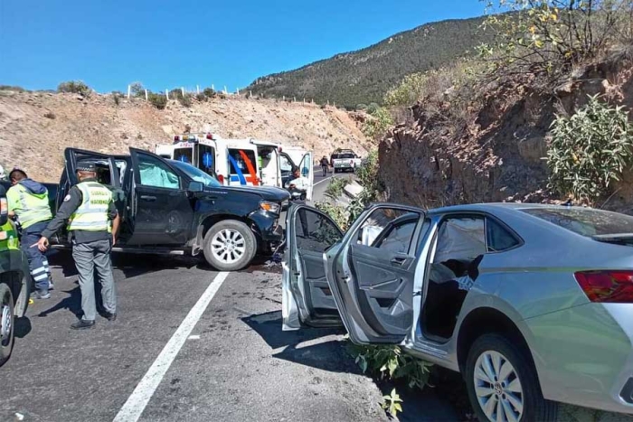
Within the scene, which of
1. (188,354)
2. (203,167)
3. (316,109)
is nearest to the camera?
(188,354)

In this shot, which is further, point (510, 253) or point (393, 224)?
point (393, 224)

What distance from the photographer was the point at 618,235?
9.03 feet

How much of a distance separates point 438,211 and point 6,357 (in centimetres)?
402

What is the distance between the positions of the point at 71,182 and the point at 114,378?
427cm

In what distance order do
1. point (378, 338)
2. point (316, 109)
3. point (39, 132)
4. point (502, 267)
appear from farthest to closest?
point (316, 109) > point (39, 132) > point (378, 338) > point (502, 267)

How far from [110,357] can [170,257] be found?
480 centimetres

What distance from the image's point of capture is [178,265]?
8508 mm

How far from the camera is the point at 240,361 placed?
4414mm

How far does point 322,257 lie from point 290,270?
33cm

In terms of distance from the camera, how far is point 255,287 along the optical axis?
7035mm

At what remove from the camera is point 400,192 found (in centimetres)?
1281

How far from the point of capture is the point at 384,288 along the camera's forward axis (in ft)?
12.8

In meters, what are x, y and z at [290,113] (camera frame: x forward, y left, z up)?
(66.75, 3.54, 13.43)

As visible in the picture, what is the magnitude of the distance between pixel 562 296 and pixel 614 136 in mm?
4876

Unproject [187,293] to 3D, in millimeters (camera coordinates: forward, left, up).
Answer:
(6688, 1776, -1134)

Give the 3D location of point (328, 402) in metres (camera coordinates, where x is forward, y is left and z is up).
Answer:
(3.69, -0.09, -1.46)

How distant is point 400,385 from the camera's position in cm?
430

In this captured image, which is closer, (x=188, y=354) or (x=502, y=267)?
(x=502, y=267)

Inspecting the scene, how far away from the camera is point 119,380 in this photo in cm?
399

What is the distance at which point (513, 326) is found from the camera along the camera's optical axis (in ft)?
9.31

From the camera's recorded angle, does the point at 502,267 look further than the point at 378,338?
No

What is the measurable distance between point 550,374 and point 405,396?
1843 millimetres
